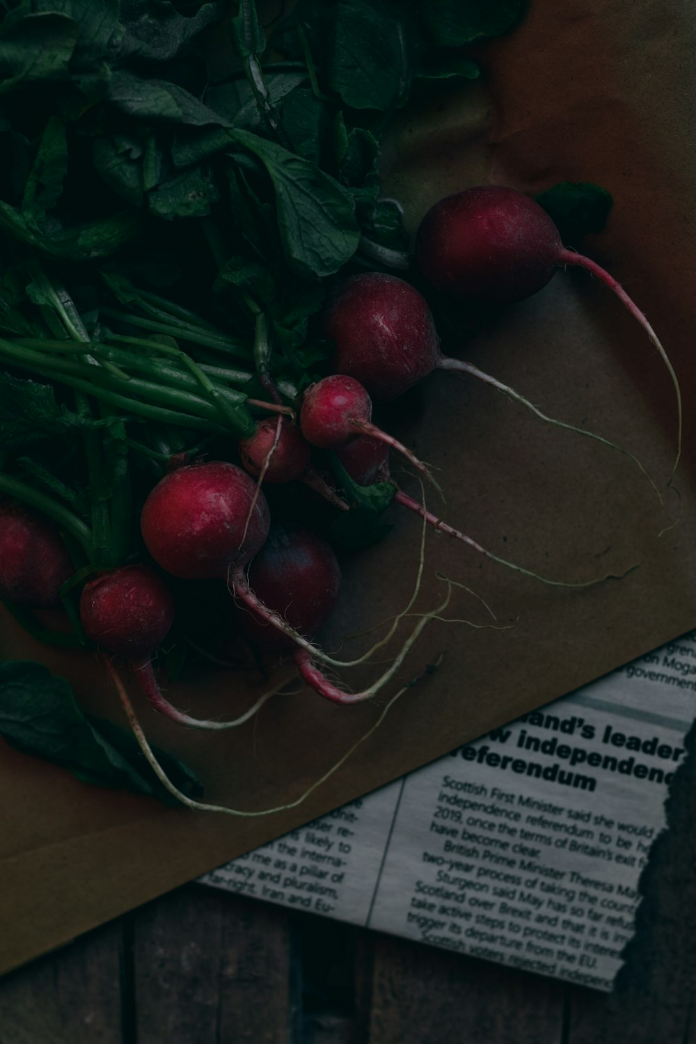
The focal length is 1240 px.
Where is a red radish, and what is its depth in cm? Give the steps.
Location: (388, 362)
Edge pixels: (329, 312), (651, 481)
Apparent size = √((651 − 329)² + (481 − 312)²) = 364 px
True size ≈ 9.2 cm
Depth = focal length × true size ÷ apparent size = 1240 × 9.2 ÷ 364 = 31.3 cm
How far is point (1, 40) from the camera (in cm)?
28.8
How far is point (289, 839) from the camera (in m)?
0.337
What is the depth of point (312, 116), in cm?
31.0
